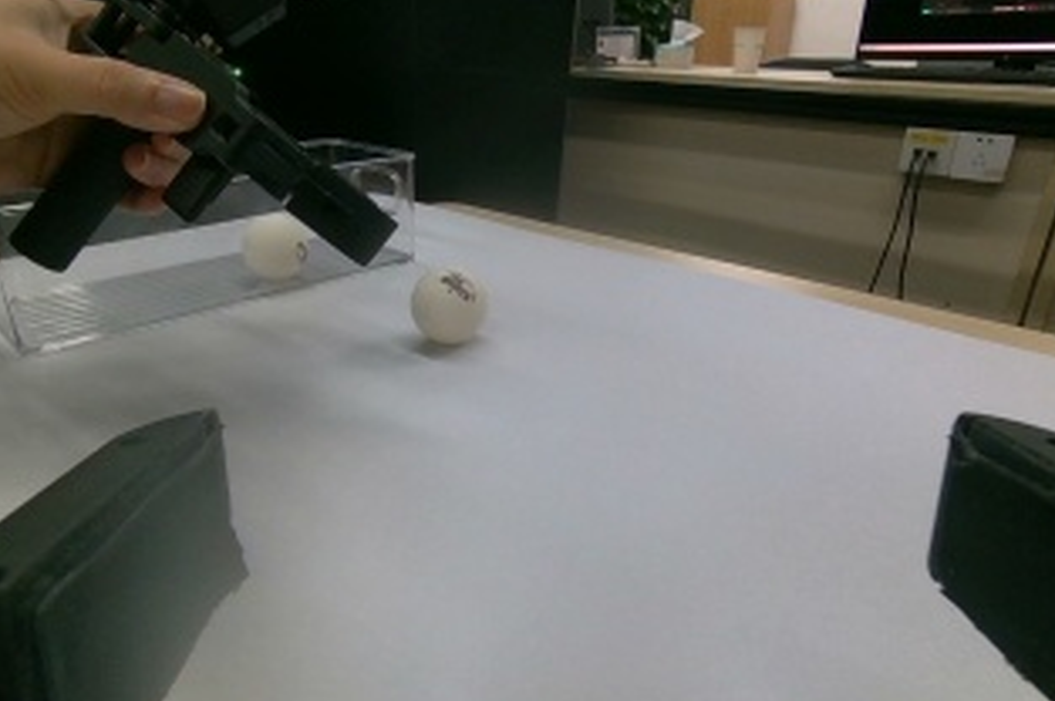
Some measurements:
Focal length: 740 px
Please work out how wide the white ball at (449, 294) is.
3.7 centimeters
